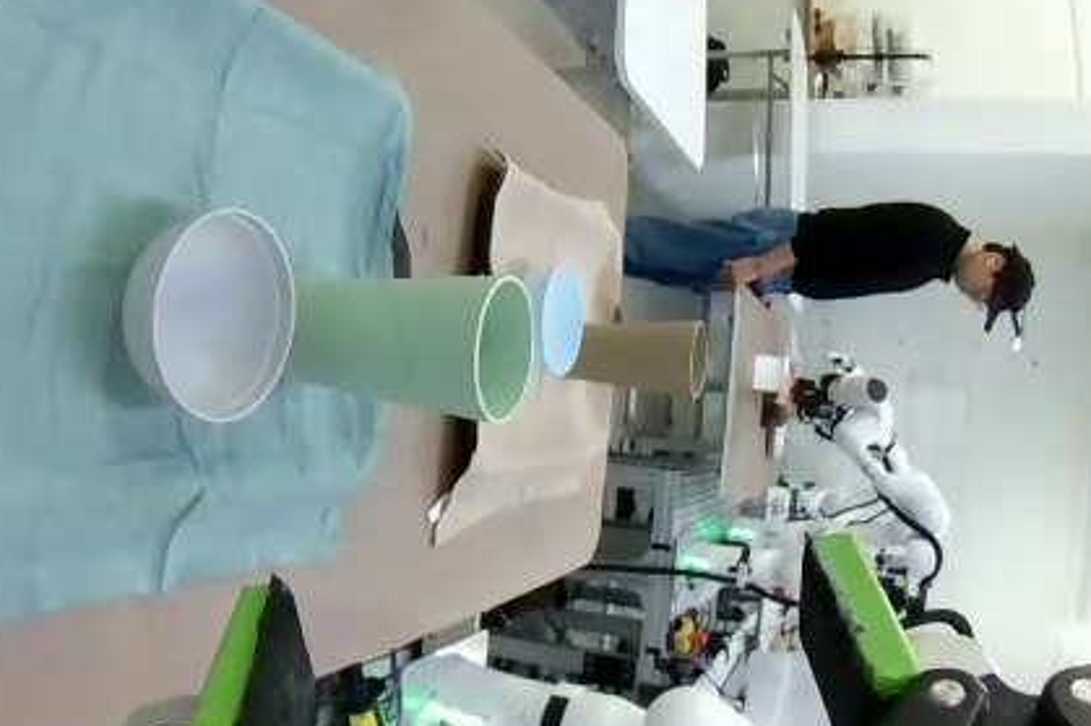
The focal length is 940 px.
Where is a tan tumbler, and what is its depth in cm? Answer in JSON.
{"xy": [639, 357], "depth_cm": 104.4}
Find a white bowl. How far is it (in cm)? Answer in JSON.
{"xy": [209, 287], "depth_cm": 55.3}
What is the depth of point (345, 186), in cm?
72.1
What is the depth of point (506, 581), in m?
1.137
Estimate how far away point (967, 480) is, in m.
4.911
